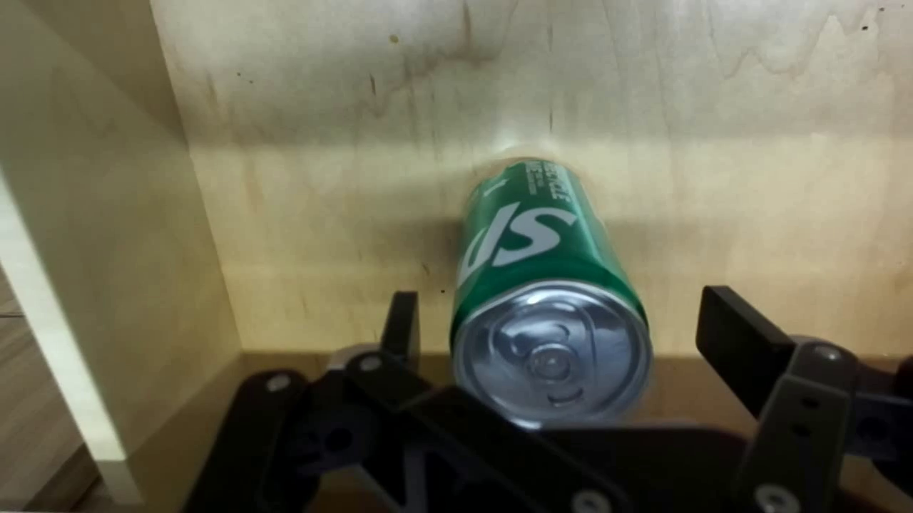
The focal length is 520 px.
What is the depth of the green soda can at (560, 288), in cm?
14.9
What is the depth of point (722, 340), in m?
0.146
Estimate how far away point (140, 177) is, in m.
0.198
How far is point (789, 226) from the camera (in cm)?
22.7
